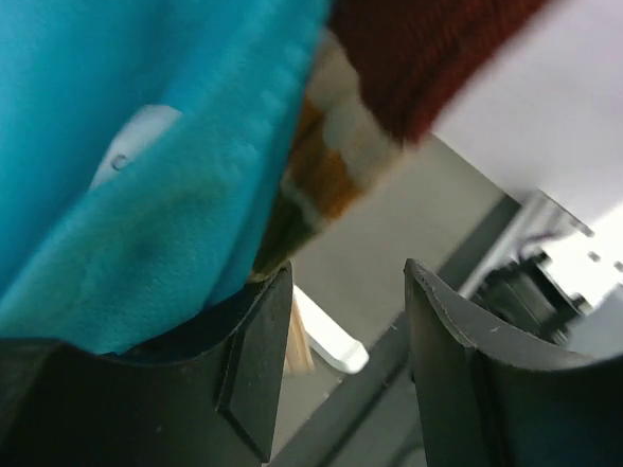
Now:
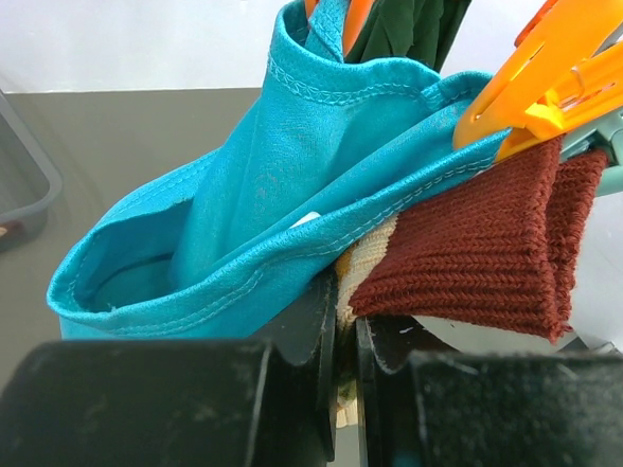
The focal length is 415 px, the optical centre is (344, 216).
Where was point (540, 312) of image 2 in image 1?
moved
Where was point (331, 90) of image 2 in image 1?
out of view
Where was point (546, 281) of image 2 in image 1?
moved
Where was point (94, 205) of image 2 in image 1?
out of view
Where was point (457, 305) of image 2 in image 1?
moved
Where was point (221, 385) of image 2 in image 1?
on the gripper
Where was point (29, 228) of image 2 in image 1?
out of view
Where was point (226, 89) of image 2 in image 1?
out of view
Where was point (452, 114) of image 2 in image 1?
out of view
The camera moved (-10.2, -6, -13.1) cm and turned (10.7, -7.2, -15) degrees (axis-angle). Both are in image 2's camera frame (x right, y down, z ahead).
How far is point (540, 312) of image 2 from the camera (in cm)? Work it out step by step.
In image 1: it moved, so can't triangulate
Depth ≈ 8.0 cm
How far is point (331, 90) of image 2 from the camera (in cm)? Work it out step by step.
In image 1: out of view, so can't triangulate
Depth ≈ 11.5 cm
